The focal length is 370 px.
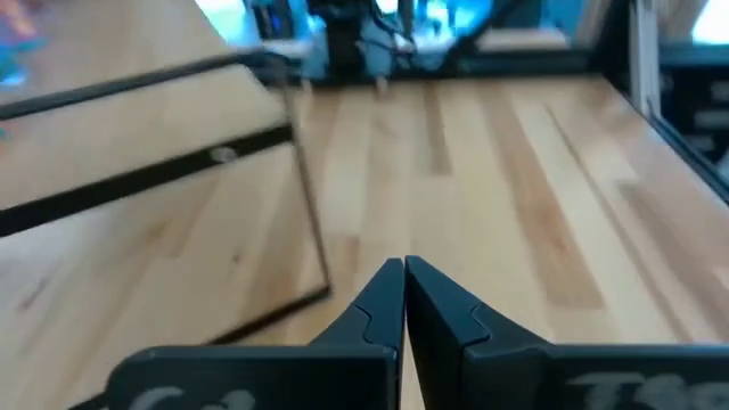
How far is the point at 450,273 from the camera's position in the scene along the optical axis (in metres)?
0.286

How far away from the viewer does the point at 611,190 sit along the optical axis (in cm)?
34.3

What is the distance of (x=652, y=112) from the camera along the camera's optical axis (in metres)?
0.430

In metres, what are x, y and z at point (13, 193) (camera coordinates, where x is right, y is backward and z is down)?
(-0.144, -0.148, -0.006)

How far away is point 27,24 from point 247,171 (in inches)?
8.16

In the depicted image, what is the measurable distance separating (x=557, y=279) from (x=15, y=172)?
327 mm

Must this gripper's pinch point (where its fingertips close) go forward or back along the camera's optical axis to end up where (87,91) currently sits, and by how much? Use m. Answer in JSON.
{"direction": "forward", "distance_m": 0.026}

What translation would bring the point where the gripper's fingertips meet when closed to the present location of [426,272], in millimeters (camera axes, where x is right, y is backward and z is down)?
(5, 16, -3)

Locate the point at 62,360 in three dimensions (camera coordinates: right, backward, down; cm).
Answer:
(-21.0, -25.0, 10.4)

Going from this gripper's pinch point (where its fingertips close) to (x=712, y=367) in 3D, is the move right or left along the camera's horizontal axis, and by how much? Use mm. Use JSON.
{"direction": "right", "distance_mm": 23}

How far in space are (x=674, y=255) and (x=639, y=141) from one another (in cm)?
16.7

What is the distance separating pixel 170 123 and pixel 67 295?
20.9cm

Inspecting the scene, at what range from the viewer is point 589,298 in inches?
10.35

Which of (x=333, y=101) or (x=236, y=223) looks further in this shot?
(x=333, y=101)

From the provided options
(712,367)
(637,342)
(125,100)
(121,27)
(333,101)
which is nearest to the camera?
(712,367)

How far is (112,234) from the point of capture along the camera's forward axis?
339mm

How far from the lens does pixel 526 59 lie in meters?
0.528

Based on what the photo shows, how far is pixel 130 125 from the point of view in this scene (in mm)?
185

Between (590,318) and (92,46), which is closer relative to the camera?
(590,318)

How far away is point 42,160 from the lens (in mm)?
166

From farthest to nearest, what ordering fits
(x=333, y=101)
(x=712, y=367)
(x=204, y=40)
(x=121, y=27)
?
1. (x=333, y=101)
2. (x=121, y=27)
3. (x=204, y=40)
4. (x=712, y=367)

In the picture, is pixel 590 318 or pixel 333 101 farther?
pixel 333 101

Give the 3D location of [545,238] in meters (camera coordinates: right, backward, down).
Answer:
(0.147, -0.306, 0.025)

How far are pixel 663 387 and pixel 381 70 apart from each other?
0.533 m

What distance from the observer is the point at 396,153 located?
1.334 ft

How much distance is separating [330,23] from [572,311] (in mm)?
448

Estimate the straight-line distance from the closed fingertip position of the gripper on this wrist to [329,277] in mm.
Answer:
188
